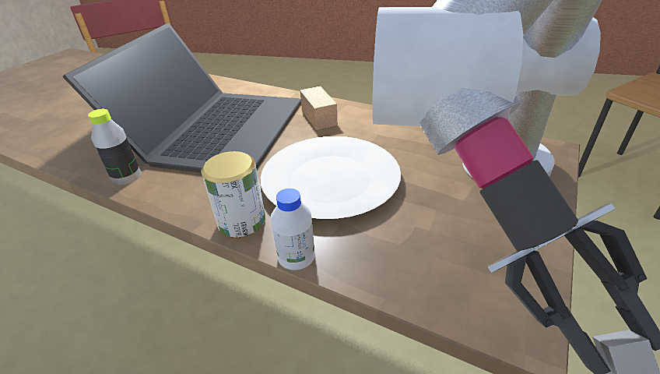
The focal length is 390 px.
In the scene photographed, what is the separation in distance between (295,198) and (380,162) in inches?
10.51

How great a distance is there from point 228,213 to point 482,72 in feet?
1.228

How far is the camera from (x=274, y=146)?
778mm

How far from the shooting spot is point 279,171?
2.263 feet

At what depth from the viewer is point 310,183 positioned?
67.0 centimetres

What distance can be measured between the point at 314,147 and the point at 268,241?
0.244 meters

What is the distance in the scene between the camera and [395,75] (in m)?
0.330

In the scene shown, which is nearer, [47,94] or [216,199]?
[216,199]

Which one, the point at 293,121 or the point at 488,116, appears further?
the point at 293,121

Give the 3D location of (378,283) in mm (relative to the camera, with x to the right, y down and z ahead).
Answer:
(63, 124, 501)

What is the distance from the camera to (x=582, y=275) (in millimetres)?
1508

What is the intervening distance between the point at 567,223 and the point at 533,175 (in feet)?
0.152

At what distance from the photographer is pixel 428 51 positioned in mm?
322

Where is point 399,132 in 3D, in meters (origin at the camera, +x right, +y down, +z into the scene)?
(0.144, -0.112, 0.802)

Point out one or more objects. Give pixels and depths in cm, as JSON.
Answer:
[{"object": "plate", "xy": [333, 175], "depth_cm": 68.5}, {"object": "bottle", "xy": [293, 231], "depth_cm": 48.0}, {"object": "laptop", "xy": [177, 104], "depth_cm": 83.6}, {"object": "block", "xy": [626, 353], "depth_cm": 30.7}]

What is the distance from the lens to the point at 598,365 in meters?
0.313

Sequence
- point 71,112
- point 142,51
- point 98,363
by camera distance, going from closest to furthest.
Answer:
point 142,51
point 71,112
point 98,363

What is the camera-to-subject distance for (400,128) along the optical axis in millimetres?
814
